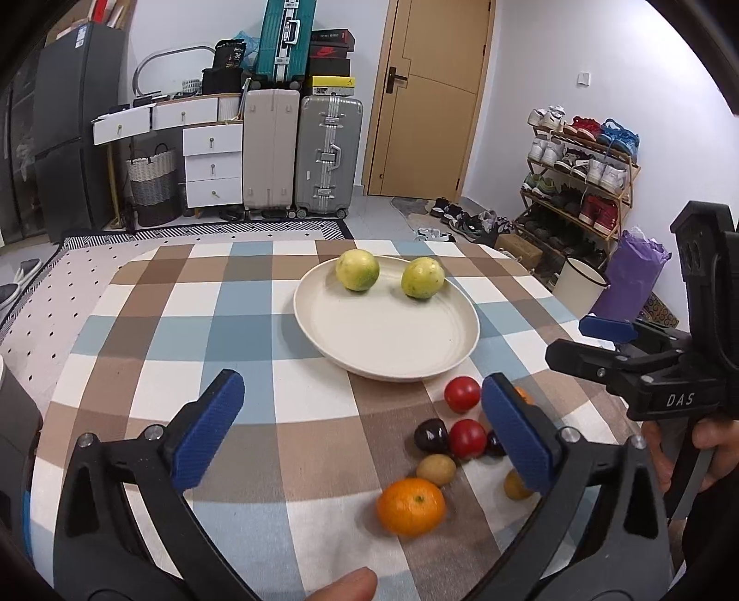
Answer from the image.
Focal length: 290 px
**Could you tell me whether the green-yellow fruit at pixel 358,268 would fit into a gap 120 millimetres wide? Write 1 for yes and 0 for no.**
1

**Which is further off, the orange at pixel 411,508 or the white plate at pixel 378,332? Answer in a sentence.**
Ranking the orange at pixel 411,508 and the white plate at pixel 378,332 by depth, the farther comes out as the white plate.

